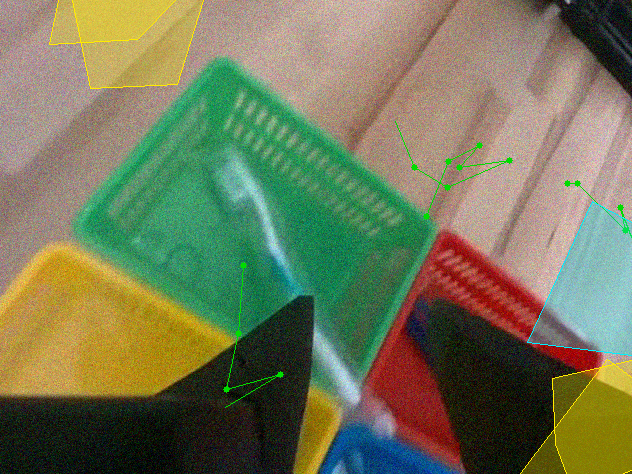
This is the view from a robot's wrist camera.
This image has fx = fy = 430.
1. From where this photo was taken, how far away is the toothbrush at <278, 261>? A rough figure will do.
Estimated at 238 millimetres.
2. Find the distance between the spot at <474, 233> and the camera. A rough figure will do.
Roughly 327 millimetres.
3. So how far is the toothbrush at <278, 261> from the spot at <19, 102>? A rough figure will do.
approx 161 millimetres
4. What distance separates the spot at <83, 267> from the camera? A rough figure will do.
It's 185 millimetres away.
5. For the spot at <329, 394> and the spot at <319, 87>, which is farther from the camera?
The spot at <319, 87> is farther.
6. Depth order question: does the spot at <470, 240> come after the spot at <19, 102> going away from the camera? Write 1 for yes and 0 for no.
1
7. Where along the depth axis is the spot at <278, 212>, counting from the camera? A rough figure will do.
Roughly 269 millimetres.
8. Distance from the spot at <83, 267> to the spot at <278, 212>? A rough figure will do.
Straight line: 116 millimetres.
